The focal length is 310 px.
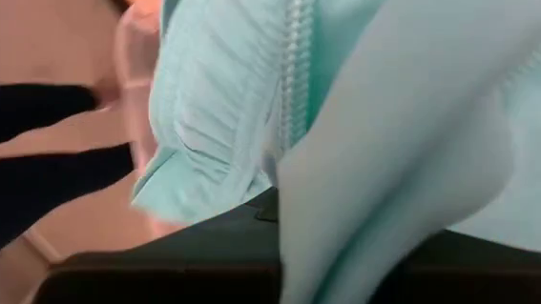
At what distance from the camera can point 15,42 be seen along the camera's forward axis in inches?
45.02

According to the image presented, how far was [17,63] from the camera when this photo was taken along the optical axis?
117.0 centimetres

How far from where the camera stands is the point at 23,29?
112.2 centimetres

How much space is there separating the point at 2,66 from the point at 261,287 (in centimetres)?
160.0

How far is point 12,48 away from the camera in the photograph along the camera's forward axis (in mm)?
1154

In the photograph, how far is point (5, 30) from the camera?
1133 mm

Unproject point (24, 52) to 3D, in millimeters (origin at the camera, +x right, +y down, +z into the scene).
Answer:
(-949, -383, 1153)

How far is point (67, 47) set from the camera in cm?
112.3

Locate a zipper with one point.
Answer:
(291, 60)

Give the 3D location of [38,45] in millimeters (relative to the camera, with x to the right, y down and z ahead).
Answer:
(-879, -405, 1136)

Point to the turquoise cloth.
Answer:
(241, 165)

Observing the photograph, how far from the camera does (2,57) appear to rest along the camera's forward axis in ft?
3.838

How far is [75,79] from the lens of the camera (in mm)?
1160
